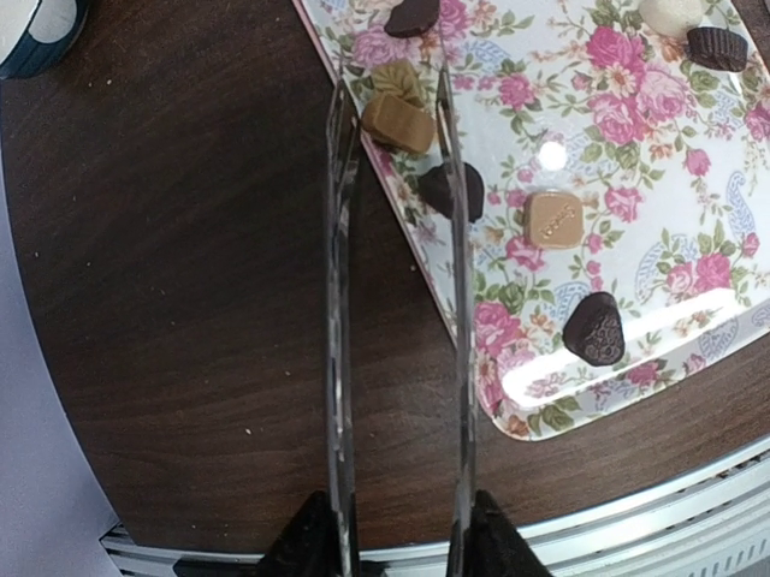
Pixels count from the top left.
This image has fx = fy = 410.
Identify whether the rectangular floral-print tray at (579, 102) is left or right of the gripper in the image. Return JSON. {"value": "right"}
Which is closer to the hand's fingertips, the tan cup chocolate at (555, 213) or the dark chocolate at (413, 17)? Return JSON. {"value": "tan cup chocolate"}
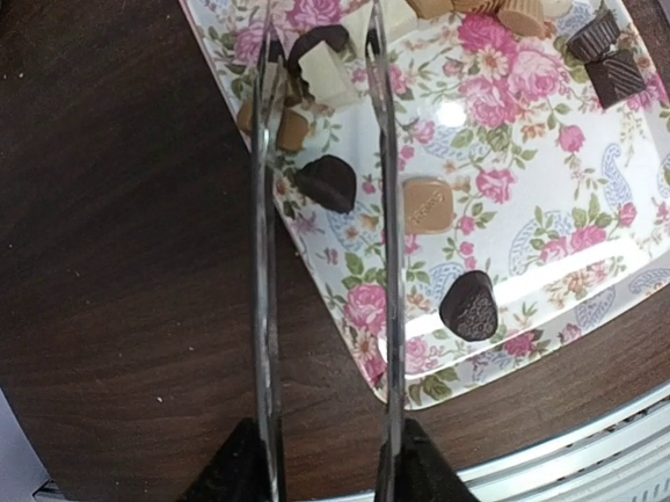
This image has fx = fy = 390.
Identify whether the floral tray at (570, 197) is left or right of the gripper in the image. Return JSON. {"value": "right"}
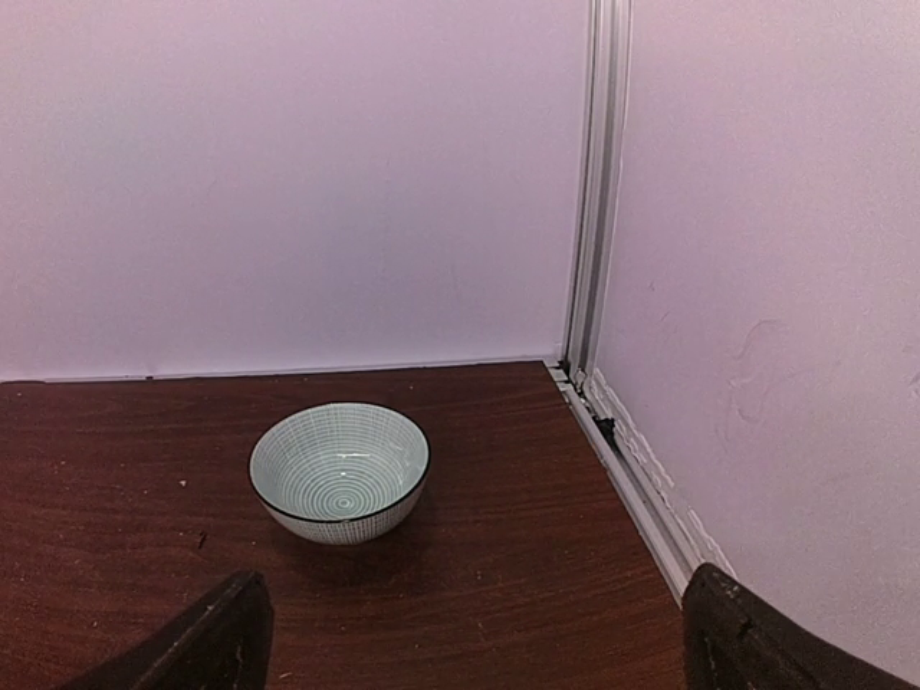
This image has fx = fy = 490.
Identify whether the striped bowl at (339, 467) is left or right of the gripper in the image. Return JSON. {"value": "left"}
